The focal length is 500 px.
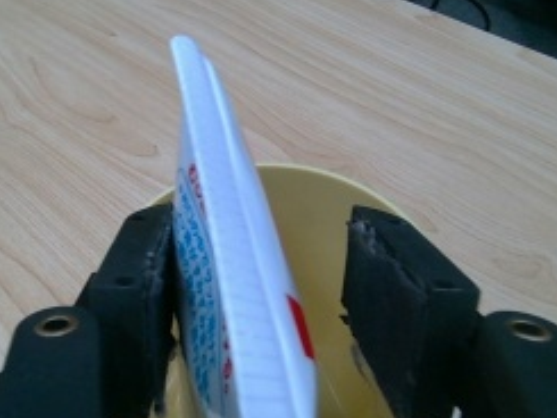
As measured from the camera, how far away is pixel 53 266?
23.0 centimetres

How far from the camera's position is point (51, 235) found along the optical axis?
0.242 meters

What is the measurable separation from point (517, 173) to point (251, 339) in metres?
0.255

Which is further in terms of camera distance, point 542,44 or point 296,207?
point 542,44

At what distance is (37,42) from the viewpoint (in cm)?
34.7

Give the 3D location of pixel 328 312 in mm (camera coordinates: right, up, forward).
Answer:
(17, -36, 172)

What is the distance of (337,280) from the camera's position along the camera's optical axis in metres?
0.161

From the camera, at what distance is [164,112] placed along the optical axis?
304mm

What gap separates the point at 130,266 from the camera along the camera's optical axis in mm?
77

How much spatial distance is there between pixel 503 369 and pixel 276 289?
3.1 centimetres

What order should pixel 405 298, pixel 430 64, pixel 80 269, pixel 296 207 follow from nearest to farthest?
pixel 405 298 → pixel 296 207 → pixel 80 269 → pixel 430 64

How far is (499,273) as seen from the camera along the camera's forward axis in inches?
9.49

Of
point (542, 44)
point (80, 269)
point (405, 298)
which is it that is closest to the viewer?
point (405, 298)

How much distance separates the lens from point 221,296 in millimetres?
72

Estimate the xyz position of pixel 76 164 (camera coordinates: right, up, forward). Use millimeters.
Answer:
(-116, 26, 274)

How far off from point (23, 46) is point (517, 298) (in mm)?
350

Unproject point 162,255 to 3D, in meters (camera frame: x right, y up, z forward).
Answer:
(-0.020, -0.008, 0.084)

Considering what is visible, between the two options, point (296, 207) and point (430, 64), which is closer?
point (296, 207)

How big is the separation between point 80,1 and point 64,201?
0.690ft

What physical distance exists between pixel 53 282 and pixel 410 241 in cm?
18.9

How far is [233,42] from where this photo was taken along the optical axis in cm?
35.4

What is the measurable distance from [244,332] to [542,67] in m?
0.345

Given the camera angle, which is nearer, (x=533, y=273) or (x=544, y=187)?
(x=533, y=273)
